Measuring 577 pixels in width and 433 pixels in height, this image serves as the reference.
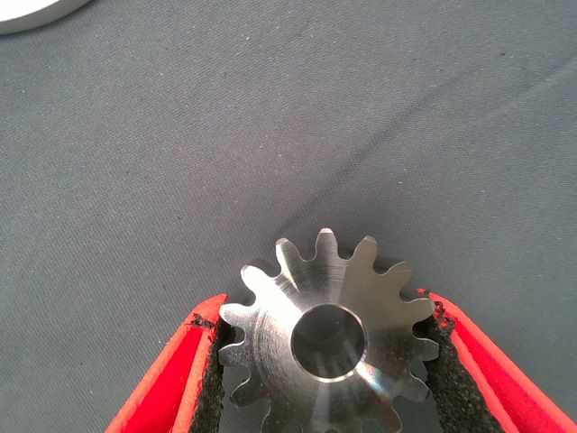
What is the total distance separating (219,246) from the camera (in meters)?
0.118

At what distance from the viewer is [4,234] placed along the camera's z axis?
0.363 feet

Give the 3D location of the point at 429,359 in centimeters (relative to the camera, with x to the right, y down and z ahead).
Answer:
(3.0, 3.2, 7.5)

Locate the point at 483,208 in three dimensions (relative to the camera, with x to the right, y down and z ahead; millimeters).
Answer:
(71, -1, 128)

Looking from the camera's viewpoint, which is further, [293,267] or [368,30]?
[368,30]

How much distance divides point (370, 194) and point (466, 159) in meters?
0.039

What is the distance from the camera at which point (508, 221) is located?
0.130 meters

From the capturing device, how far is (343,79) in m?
0.121

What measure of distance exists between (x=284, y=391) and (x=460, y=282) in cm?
8.5

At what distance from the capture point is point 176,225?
0.116m

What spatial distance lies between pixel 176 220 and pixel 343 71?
77 millimetres

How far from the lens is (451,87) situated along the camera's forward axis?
0.410 ft

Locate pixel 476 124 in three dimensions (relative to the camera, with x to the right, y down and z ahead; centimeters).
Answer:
(6.7, -3.2, 12.6)

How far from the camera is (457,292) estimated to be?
127 millimetres

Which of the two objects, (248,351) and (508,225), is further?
(508,225)

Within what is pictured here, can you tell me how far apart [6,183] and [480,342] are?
14.1 cm

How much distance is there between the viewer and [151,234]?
0.379 ft

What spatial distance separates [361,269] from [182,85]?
0.085 metres

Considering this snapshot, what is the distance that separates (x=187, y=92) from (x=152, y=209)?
41mm

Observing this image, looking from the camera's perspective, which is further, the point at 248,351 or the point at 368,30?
the point at 368,30

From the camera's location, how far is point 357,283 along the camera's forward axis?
7.5 cm
